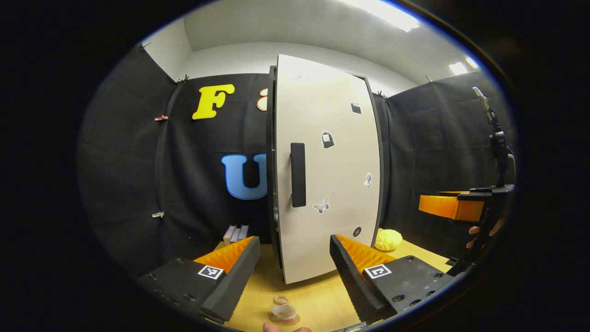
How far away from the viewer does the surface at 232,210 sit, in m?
0.832 m
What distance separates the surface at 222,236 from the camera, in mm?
813 mm
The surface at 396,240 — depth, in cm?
55.7 cm
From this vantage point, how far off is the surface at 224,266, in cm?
8.0 cm
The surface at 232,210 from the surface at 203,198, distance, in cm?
20.2 cm
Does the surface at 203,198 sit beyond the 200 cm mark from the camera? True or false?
false
